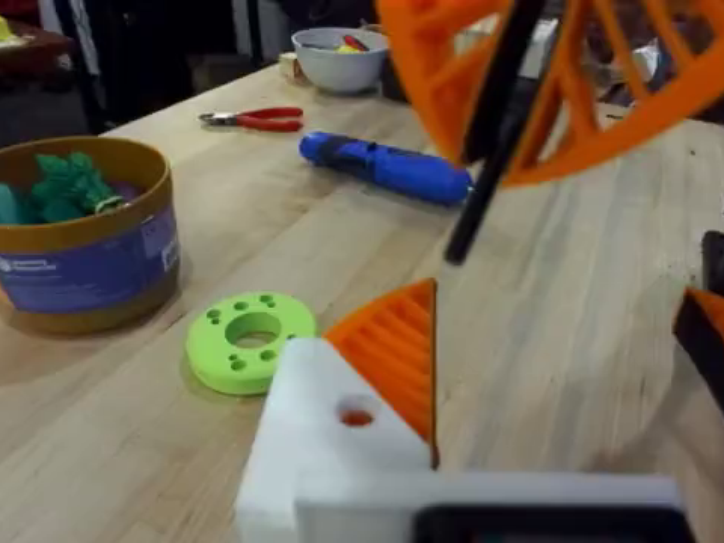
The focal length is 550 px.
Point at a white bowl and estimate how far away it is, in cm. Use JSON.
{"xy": [341, 53], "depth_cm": 78.3}
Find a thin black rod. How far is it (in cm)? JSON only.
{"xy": [474, 214], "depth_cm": 12.7}
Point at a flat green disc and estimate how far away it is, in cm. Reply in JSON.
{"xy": [251, 340], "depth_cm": 39.8}
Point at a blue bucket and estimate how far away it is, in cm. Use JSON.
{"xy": [70, 243], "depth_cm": 34.0}
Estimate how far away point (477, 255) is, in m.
0.517
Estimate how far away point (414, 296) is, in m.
0.152
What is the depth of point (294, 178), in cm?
61.5
